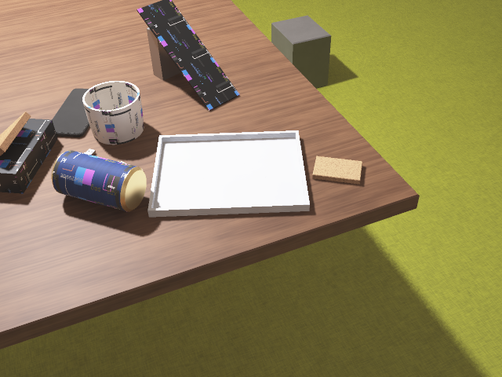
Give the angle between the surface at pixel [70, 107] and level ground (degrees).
Approx. 0 degrees.
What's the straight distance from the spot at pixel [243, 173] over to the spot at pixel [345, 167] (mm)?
Approx. 158 millimeters.
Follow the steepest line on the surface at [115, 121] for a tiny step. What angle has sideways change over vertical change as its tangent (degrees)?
Approx. 1 degree.
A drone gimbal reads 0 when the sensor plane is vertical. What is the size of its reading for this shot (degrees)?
Approx. 42 degrees.
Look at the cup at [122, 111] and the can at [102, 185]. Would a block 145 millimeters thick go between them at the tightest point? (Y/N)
N.
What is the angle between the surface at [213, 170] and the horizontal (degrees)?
Approx. 0 degrees.
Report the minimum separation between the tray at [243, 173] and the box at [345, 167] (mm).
Approx. 12 millimeters.
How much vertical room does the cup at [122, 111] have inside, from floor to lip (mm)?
Approx. 65 millimeters.
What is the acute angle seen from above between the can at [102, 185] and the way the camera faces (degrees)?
Approx. 67 degrees.
